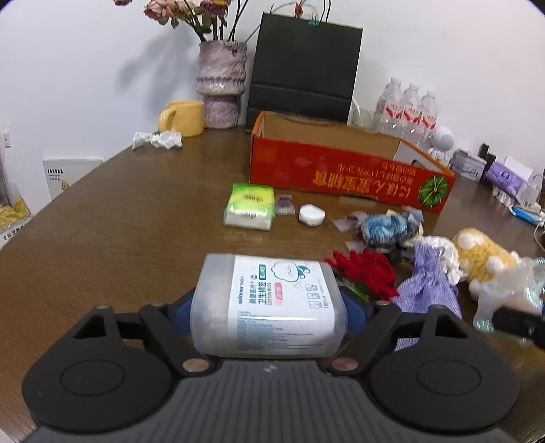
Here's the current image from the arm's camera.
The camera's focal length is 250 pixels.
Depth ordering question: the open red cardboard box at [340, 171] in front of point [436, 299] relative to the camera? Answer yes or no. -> No
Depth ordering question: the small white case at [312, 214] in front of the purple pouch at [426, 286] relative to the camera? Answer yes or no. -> No
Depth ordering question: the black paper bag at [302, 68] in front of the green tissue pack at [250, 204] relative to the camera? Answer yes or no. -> No
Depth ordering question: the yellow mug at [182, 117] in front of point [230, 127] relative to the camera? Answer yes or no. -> Yes
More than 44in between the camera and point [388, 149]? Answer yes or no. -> No
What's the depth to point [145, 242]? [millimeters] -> Roughly 230mm from the viewpoint.
